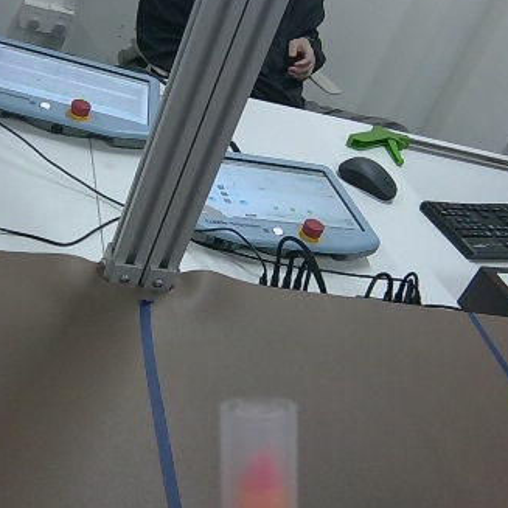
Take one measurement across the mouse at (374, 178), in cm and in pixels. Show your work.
True span ≈ 10.5 cm
Endpoints: (342, 162), (396, 189)
Span in the image = √((396 - 342)² + (189 - 162)²) = 60 px
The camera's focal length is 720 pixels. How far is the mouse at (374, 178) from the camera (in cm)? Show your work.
Depth = focal length × true span / span in the image = 720 × 10.5 / 60 = 126.0 cm
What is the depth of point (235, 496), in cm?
14.3
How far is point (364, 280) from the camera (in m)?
1.01
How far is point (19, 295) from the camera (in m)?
0.61
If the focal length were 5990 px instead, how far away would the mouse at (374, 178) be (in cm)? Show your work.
Depth = focal length × true span / span in the image = 5990 × 10.5 / 60 = 1048.2 cm
